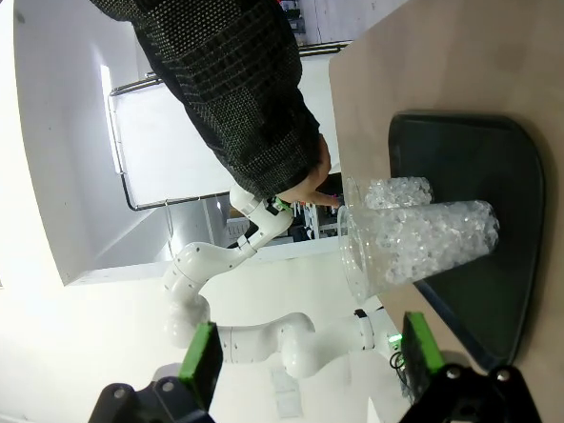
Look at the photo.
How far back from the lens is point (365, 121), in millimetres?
roughly 669 mm
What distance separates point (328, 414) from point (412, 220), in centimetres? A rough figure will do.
roughly 250 cm
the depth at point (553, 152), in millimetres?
roughly 199 mm
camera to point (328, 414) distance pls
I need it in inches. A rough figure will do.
roughly 88 in
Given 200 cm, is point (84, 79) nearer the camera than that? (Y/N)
N
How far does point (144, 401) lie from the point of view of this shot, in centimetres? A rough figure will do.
roughly 9 cm
